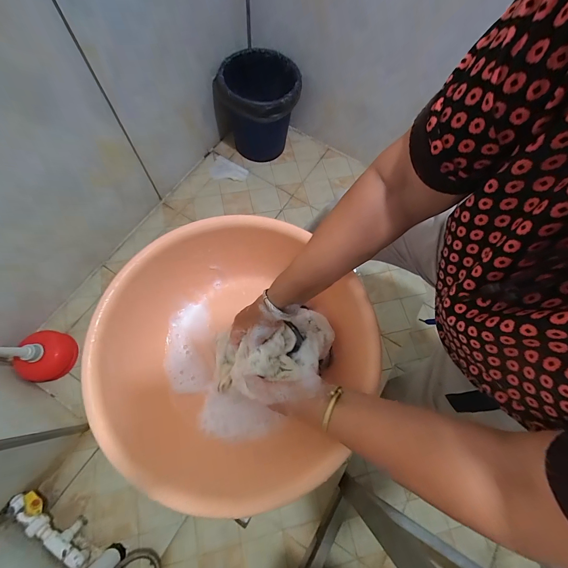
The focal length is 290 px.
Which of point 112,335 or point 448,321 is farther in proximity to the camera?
point 112,335

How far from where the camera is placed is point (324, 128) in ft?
3.882

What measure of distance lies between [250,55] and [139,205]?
697mm

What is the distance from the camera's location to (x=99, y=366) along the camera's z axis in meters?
0.364

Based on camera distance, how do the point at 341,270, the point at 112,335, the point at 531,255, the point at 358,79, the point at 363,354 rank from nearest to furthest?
the point at 531,255 → the point at 341,270 → the point at 112,335 → the point at 363,354 → the point at 358,79

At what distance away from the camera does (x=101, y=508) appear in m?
0.737

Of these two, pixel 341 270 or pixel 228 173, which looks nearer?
pixel 341 270

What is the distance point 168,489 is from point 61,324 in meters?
0.812

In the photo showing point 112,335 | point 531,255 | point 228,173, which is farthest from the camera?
point 228,173

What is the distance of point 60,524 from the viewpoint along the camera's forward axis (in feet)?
2.338

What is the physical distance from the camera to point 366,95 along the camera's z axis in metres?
1.009

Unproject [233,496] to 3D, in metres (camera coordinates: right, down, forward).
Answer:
(-0.056, 0.236, 0.320)

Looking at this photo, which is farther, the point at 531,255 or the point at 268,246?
the point at 268,246

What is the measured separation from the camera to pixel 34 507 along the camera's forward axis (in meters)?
0.665

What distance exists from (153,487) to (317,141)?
1.333 m

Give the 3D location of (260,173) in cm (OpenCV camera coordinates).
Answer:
(-9.6, -45.7, 119.4)

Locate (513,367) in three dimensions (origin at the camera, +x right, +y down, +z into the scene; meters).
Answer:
(0.187, 0.068, 0.235)

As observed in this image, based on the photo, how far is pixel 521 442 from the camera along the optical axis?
0.722 feet

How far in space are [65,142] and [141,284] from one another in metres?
0.542

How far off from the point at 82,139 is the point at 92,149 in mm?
44

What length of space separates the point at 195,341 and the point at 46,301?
637 millimetres

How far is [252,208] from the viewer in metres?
1.137

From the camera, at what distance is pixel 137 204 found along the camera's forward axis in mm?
1040
